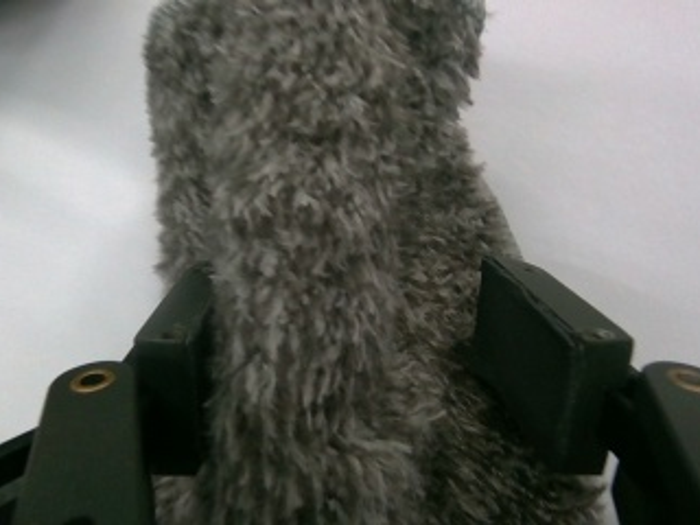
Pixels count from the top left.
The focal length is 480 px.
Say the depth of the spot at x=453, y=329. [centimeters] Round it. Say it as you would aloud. ten centimetres
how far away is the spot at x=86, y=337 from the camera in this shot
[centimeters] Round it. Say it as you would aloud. fourteen centimetres
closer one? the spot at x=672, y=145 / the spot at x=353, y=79 the spot at x=353, y=79
